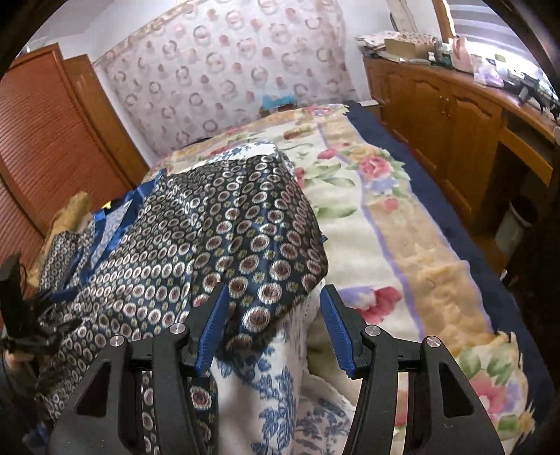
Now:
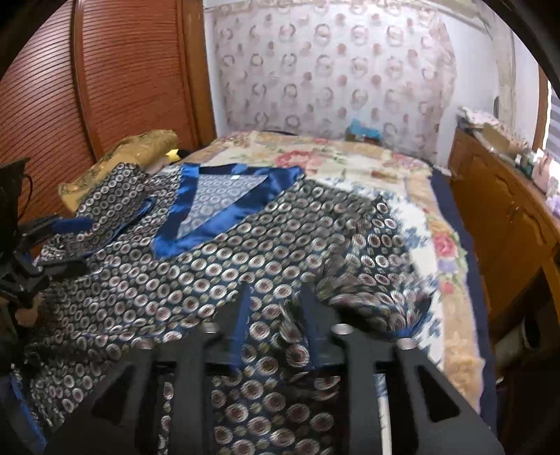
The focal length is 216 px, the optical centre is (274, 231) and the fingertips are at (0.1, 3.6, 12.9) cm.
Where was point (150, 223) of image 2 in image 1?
[80, 268]
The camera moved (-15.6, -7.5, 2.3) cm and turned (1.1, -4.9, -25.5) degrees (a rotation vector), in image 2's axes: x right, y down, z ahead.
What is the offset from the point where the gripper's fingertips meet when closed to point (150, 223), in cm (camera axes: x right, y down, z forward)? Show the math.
In image 1: (80, 268)
Lens distortion: too large to triangulate
Estimated depth ≈ 29.0 cm
Right of the camera ≈ -18.9 cm
Down from the camera ≈ -1.2 cm
From the fingertips = (right, down, depth) - fingertips = (-18.9, -1.2, 29.0) - (0.1, 3.6, 12.9) = (-19.0, -4.8, 16.1) cm
Would the fingertips close on that exact spot? no
